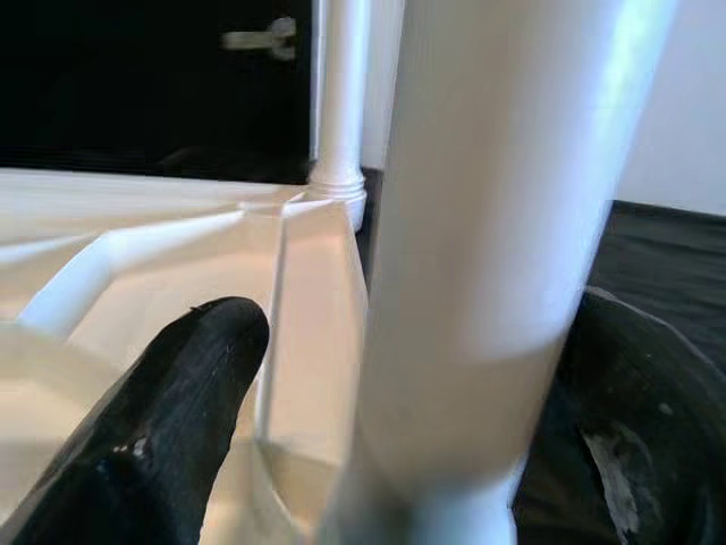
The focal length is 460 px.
sensor-to-spot at pixel x=549, y=191 distance: 6.2 cm
distance from camera to the spot at pixel x=592, y=192: 6.5 cm
the spot at pixel x=225, y=451 depth: 7.9 cm
